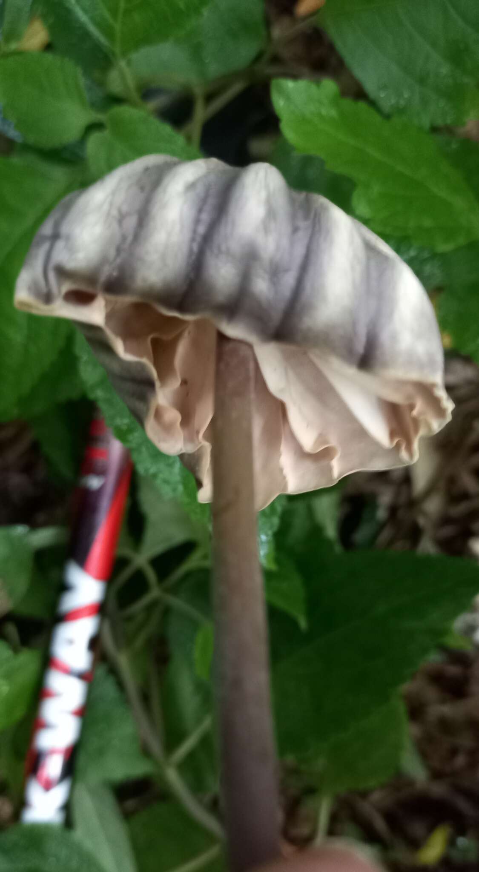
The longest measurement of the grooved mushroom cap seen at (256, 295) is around 8.7 centimeters.
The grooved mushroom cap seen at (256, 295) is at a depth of 19.4 centimeters.
